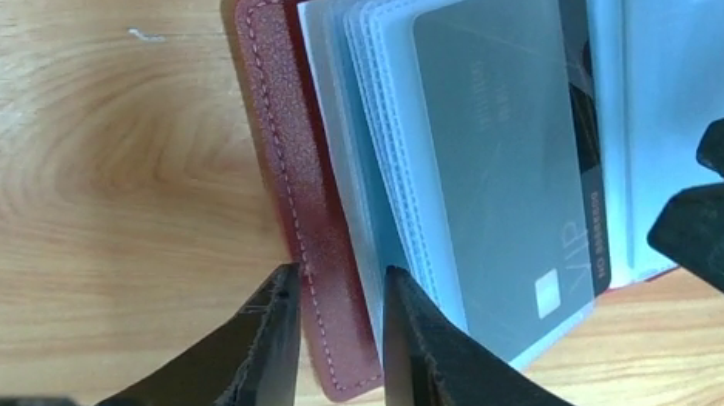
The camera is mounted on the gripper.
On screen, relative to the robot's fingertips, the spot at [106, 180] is higher.
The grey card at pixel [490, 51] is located 59 mm from the end effector's fingertips.
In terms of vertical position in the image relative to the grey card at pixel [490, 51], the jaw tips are further down.
